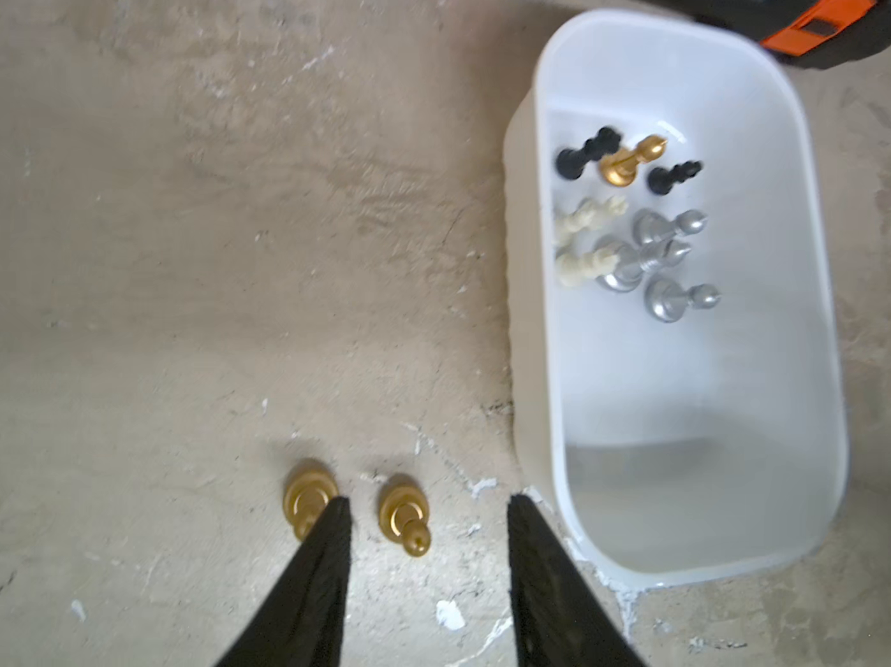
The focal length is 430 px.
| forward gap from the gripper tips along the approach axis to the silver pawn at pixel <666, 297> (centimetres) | 16.6 |
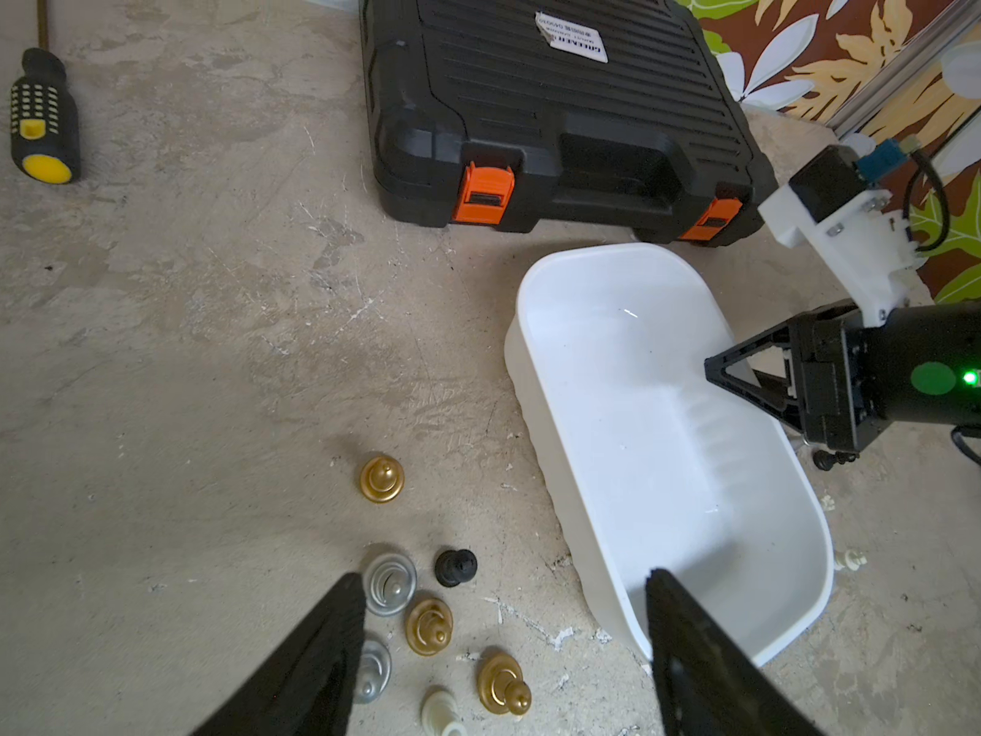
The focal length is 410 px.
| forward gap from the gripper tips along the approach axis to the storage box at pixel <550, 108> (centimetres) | 29.6 |
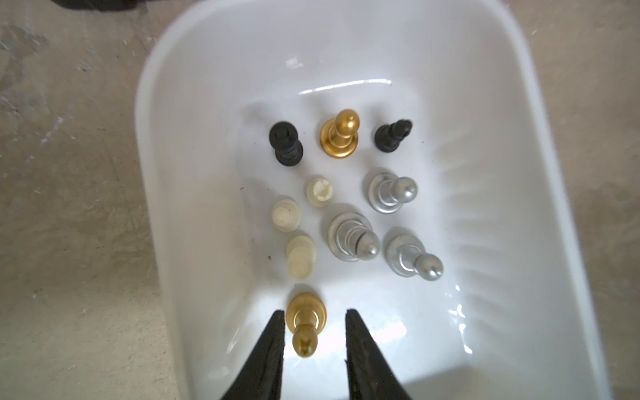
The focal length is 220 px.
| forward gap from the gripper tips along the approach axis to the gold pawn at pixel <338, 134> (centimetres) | 6.4 |
